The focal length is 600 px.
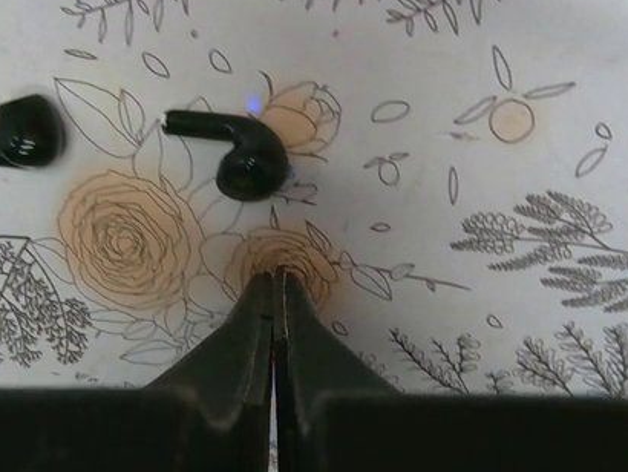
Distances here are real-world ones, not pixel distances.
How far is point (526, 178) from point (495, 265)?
22mm

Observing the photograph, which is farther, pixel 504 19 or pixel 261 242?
pixel 261 242

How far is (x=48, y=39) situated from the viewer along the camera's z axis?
0.137m

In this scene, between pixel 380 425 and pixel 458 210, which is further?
pixel 458 210

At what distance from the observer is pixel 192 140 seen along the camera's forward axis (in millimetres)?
142

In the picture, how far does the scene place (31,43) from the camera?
0.138 m

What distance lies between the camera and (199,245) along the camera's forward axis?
15.2 cm

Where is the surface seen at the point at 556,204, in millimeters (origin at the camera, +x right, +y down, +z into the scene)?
(53, -7, 135)

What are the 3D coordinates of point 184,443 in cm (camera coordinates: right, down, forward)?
(-0.8, 1.3, 3.7)

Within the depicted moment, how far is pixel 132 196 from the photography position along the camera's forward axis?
15.0 cm

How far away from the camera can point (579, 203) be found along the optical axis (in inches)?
5.28

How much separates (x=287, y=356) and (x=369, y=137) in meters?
0.060

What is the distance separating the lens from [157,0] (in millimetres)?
130

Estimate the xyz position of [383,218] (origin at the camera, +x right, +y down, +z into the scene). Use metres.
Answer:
(0.016, -0.004, 0.142)

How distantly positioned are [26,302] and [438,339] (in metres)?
0.114

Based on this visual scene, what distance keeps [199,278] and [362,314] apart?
43 mm

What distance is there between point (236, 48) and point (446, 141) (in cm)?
5.1

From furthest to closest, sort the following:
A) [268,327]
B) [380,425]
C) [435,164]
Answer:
[435,164]
[268,327]
[380,425]

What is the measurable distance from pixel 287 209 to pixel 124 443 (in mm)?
114

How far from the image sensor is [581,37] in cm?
12.1

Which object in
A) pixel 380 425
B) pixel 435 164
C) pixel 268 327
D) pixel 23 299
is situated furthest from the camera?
pixel 23 299

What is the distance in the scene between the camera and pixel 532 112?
5.04 inches

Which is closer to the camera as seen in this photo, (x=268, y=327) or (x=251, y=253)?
(x=268, y=327)
